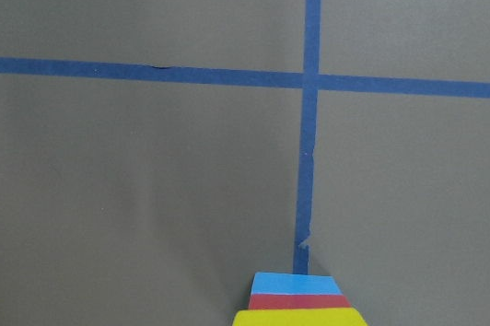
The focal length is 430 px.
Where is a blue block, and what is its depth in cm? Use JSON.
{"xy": [267, 282], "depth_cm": 25.2}
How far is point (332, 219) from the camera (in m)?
0.275
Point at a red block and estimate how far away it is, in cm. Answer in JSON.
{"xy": [259, 300], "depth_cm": 21.7}
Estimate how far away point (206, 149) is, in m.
0.273
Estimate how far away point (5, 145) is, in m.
0.269
